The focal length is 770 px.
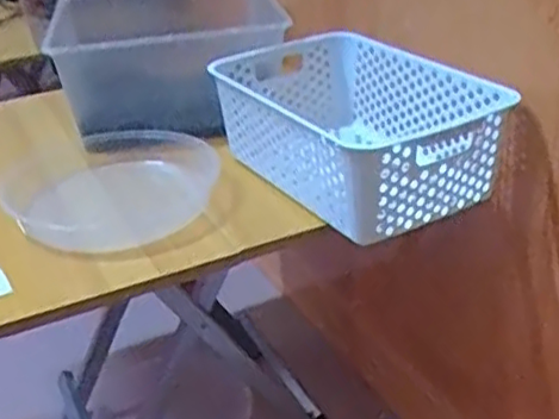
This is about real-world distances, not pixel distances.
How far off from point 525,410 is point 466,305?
37.1cm

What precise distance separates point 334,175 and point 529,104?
210mm

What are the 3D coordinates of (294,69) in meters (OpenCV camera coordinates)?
(0.019, -0.171, 0.941)

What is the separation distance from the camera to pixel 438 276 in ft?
4.294

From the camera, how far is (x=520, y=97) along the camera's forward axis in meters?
0.745

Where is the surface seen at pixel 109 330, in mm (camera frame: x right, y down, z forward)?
(-256, 182, 1154)

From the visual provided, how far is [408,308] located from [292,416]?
29.1 cm

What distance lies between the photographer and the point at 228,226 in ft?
2.578

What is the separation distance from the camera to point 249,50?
0.908m

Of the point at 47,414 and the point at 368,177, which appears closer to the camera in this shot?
the point at 368,177

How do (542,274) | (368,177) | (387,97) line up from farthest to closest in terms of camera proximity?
(387,97) > (542,274) > (368,177)

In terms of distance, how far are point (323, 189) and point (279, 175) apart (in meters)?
0.084

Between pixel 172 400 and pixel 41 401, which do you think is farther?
pixel 41 401

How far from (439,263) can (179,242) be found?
2.229 feet

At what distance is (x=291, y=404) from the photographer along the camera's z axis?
3.689ft

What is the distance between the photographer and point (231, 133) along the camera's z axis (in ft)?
2.796

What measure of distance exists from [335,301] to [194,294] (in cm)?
47.0

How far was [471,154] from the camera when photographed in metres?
0.743

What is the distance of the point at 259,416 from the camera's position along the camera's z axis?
111.2cm

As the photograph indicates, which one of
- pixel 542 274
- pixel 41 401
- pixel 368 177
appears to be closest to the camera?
pixel 368 177

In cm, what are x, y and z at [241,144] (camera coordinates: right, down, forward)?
(-4.2, -7.2, 85.5)

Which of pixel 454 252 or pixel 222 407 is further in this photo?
pixel 454 252

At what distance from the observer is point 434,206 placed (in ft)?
2.444
